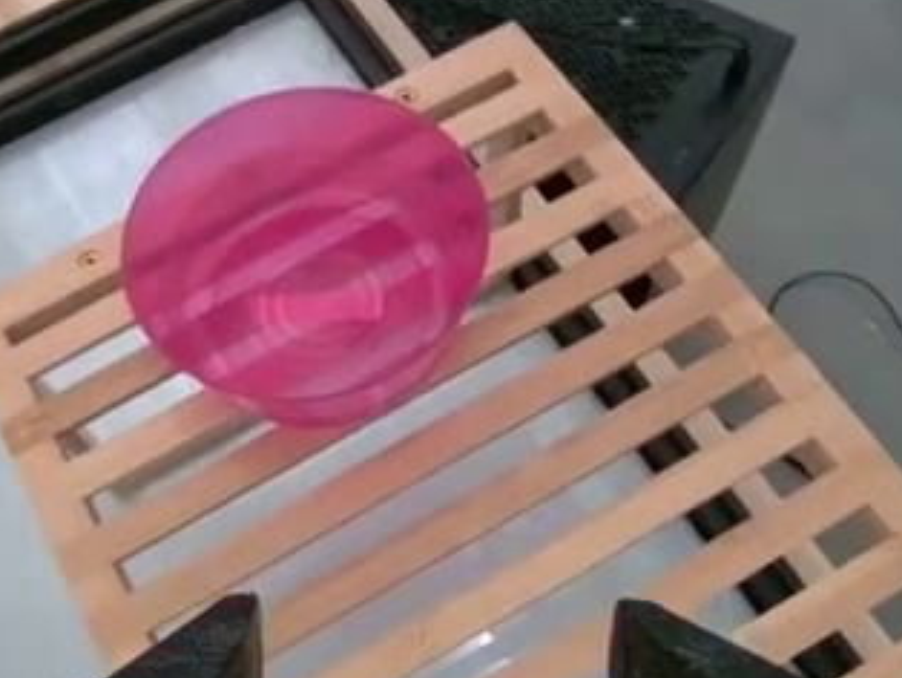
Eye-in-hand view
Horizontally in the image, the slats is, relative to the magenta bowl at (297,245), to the right.
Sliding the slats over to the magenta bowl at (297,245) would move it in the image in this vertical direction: up.
